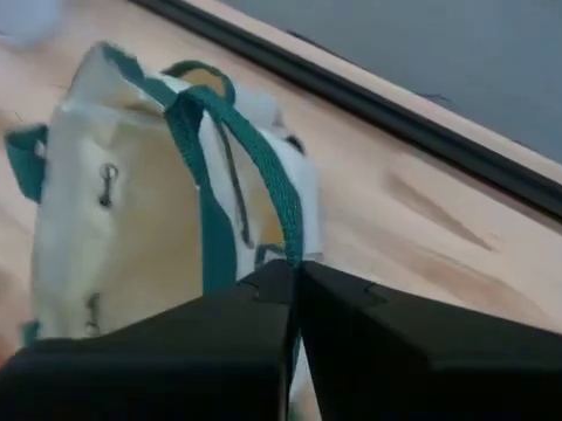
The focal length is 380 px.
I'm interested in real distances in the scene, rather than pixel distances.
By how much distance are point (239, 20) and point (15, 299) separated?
14.26 inches

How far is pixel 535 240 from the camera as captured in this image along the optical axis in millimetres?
312

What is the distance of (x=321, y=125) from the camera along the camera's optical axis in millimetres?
361

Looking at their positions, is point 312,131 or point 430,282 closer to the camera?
point 430,282

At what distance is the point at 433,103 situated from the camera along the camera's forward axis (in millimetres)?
348

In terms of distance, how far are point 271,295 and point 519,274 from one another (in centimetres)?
30.6

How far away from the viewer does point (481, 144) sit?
1.054 ft

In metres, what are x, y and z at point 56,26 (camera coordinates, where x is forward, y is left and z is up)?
(0.435, 0.266, 0.219)

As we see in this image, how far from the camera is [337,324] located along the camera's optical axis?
7.2 cm

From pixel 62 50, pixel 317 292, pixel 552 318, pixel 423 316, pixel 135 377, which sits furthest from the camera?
pixel 62 50

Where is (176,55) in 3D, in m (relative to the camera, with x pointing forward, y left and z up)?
(0.403, 0.113, 0.167)

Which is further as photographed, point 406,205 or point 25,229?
point 25,229

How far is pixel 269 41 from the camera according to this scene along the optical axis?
0.376 metres

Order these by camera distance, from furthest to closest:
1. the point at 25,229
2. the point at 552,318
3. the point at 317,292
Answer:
the point at 25,229 > the point at 552,318 > the point at 317,292

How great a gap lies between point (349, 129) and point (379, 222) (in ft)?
0.300

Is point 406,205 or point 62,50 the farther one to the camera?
point 62,50

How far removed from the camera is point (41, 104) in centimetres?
41.6

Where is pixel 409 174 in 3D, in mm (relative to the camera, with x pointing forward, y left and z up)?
(339, -112, 31)

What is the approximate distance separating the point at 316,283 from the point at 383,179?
0.903 ft

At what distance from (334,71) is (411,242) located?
17.1 centimetres

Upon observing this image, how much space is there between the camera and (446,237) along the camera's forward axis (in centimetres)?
32.2

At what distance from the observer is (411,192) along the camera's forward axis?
0.335 metres

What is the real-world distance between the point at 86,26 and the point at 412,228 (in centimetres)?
42.3
